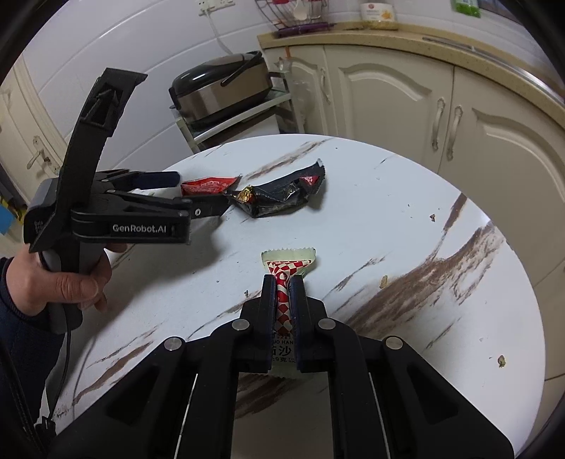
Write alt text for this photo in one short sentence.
Robot grippers work with small wrapped items on a marble-look table in a kitchen.
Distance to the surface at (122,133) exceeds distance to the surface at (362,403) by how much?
66.2 cm.
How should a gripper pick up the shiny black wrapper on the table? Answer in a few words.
Pinch it gently around the middle.
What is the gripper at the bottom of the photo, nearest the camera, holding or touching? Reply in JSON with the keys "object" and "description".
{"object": "wrapper", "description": "small packet with a red-and-white pattern, between the gripper's jaws"}
